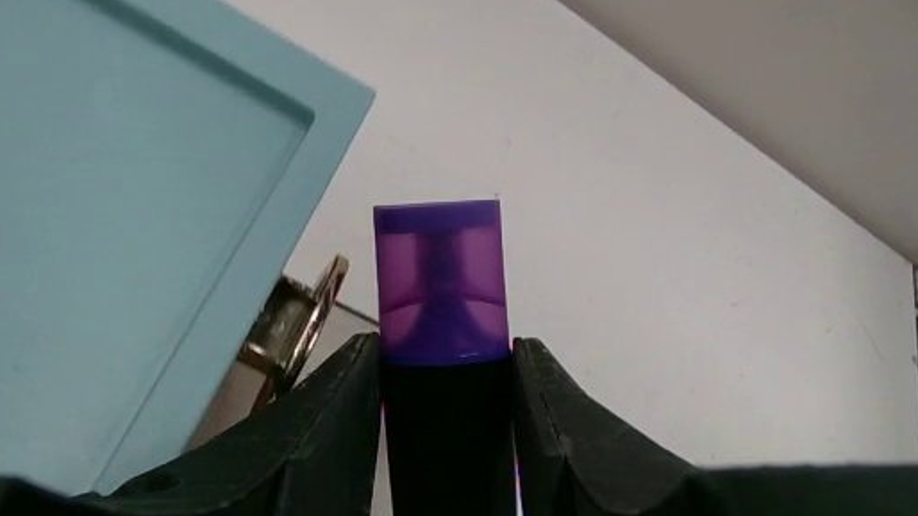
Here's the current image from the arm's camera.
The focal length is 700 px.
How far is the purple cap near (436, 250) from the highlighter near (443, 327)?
15 millimetres
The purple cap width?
25 millimetres
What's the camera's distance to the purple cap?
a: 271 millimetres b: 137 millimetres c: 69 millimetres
b
